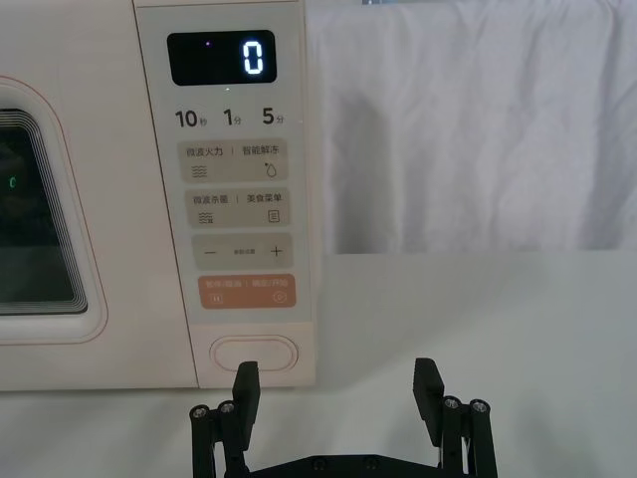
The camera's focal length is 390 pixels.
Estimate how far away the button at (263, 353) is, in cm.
25.3
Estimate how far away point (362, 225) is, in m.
0.59
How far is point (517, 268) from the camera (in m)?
0.46
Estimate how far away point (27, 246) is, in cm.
23.5
